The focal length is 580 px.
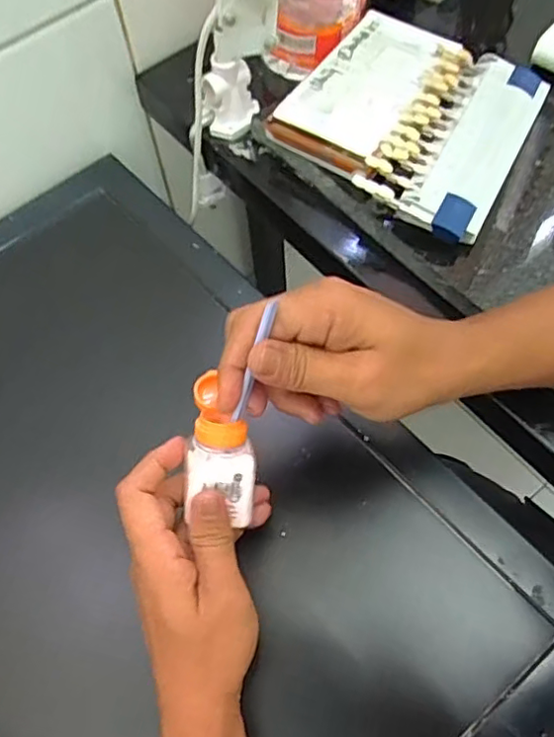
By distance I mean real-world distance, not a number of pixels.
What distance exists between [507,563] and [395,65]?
0.398 meters

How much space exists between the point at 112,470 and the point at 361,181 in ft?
1.220

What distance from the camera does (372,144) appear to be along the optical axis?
464 millimetres

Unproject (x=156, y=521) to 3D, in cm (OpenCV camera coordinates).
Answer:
(-6.8, 9.5, 32.2)

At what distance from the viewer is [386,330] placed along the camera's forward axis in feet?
1.019

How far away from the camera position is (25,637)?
48.8cm

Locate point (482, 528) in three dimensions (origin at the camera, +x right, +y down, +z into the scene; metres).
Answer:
(0.148, 0.121, 0.390)

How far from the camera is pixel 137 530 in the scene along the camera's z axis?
0.319 metres

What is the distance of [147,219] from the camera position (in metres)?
0.563

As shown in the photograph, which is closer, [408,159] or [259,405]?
[259,405]

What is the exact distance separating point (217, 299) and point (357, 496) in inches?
13.54

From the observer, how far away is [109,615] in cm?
53.6

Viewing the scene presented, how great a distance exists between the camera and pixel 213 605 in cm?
29.8

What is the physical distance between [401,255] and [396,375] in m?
0.167

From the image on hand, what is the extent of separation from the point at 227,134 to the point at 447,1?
260 millimetres

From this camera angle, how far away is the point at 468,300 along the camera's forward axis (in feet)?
1.358

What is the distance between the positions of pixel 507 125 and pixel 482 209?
8.5 centimetres

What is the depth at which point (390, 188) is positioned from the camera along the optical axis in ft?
1.413

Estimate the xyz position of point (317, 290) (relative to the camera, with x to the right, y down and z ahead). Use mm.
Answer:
(22, -32, 313)
